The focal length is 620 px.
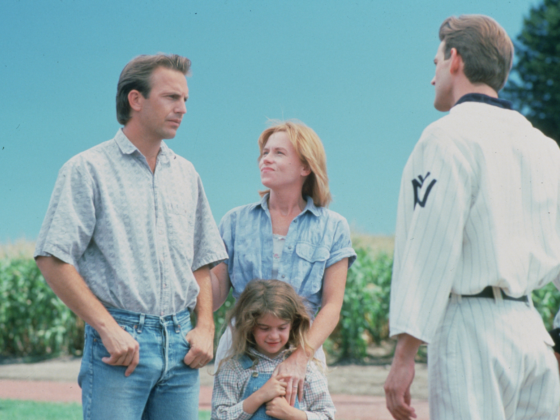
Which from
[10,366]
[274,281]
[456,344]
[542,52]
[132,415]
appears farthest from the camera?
[542,52]

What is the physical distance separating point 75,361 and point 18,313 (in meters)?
1.23

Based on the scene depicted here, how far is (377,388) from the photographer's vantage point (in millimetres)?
7192

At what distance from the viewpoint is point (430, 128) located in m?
2.03

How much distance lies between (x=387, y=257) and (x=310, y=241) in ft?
20.3

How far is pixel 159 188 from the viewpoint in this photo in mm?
2474

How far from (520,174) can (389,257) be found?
698cm

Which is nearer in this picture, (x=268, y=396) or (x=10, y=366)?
(x=268, y=396)

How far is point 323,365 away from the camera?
2781mm

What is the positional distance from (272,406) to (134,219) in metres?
0.93

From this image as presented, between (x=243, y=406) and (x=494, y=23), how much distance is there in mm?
1751

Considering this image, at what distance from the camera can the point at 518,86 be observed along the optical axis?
16932 millimetres

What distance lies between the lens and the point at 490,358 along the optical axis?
6.30ft

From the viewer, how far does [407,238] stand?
2.02m

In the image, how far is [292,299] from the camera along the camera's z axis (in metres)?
2.66

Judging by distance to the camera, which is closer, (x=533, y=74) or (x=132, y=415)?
(x=132, y=415)

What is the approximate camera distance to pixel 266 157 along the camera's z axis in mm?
2879

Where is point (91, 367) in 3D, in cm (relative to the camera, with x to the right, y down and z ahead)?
(-69, 58, 229)

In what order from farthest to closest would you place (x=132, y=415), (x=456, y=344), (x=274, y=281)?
(x=274, y=281)
(x=132, y=415)
(x=456, y=344)

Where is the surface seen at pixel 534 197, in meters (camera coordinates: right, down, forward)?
(0.84, -0.04, 2.05)

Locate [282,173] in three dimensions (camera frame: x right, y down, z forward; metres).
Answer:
(0.01, -0.17, 2.85)

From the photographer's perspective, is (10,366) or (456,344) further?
(10,366)

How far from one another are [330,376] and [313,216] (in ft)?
17.1
